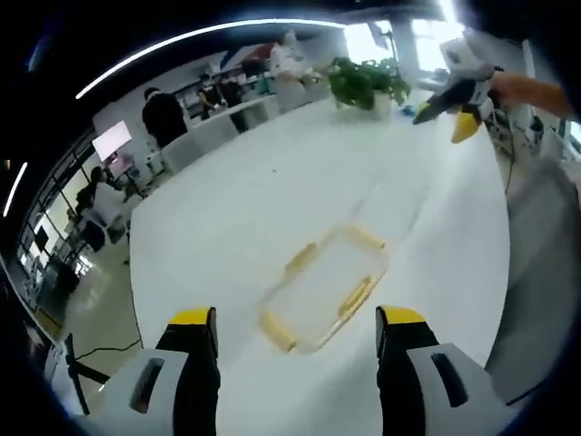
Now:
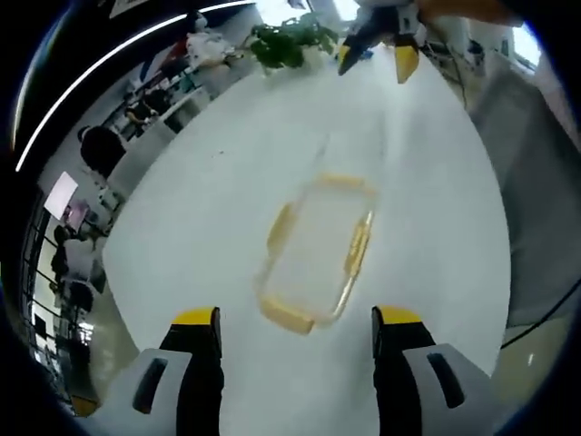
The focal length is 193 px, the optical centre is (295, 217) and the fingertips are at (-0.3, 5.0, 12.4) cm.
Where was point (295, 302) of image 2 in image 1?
[290, 324]
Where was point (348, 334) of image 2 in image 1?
[325, 363]
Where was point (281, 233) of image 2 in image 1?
[299, 265]
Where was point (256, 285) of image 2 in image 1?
[263, 297]
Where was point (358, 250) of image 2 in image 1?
[355, 301]
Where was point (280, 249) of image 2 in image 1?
[293, 277]
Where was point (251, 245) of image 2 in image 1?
[270, 264]
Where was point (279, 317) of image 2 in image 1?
[270, 330]
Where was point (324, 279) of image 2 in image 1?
[320, 314]
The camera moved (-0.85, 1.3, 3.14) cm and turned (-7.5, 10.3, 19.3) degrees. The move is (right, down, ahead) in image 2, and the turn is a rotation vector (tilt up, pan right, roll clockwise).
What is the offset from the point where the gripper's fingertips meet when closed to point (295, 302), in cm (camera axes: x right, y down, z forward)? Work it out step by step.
In image 1: (290, 324)
Lens distortion: too large to triangulate
Estimated depth ≈ 20.5 cm
Right of the camera ≈ 0.0 cm
Down from the camera ≈ 9.6 cm
Offset = (right, down, depth) - fingertips = (0.0, 9.6, 20.5) - (-0.3, 5.0, 12.4) = (0.3, 4.6, 8.1) cm
Would closing now pinch that exact spot? no
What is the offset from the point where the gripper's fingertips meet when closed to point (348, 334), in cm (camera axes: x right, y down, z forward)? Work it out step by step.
In image 1: (325, 363)
Lens distortion: too large to triangulate
Estimated depth ≈ 16.7 cm
Right of the camera ≈ 5.4 cm
Down from the camera ≈ 12.0 cm
Offset = (right, down, depth) - fingertips = (5.4, 12.0, 16.7) - (-0.3, 5.0, 12.4) = (5.7, 7.0, 4.3) cm
Would closing now pinch that exact spot? no
